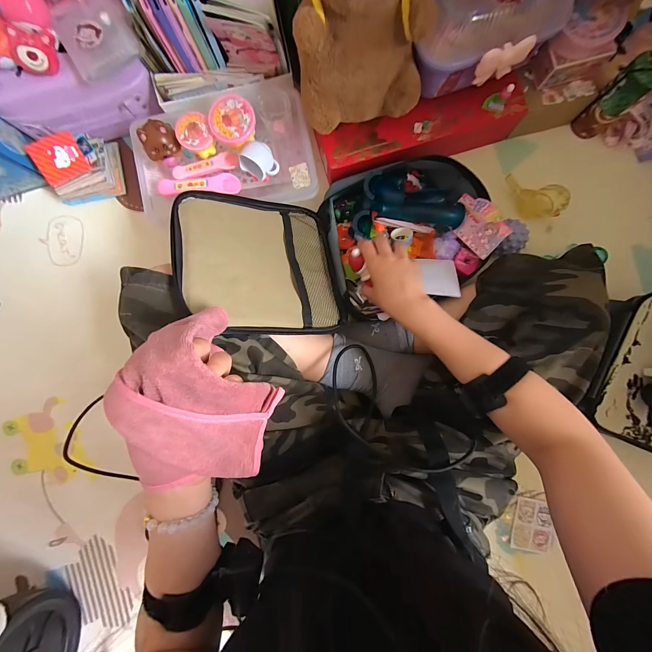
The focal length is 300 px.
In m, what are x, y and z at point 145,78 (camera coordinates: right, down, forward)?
(-0.283, -0.387, 0.463)

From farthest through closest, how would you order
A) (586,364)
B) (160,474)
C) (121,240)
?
(121,240), (586,364), (160,474)

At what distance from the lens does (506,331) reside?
391 mm

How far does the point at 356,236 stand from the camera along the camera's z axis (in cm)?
47.1

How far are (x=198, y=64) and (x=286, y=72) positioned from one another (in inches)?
5.15

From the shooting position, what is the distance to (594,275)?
386 mm

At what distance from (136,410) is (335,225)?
0.39m

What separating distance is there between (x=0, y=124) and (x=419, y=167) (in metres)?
0.66

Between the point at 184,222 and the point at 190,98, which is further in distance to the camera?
the point at 190,98

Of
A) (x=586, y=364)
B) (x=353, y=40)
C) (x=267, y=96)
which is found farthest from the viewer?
(x=267, y=96)

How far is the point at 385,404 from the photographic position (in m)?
0.45

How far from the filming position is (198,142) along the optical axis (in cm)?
43.2

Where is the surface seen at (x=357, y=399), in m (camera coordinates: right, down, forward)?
(0.056, 0.131, 0.527)

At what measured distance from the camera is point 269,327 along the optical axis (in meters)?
0.38

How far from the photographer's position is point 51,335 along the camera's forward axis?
1.816 feet

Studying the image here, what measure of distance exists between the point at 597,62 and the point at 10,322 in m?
1.08

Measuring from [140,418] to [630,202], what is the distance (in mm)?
834

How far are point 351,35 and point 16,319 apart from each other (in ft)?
2.38

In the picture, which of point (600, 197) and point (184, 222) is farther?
point (600, 197)

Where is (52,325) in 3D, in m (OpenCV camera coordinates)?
(-0.509, -0.001, 0.551)

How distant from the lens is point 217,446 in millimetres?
236

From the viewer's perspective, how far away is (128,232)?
0.55 meters

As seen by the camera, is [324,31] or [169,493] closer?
[169,493]
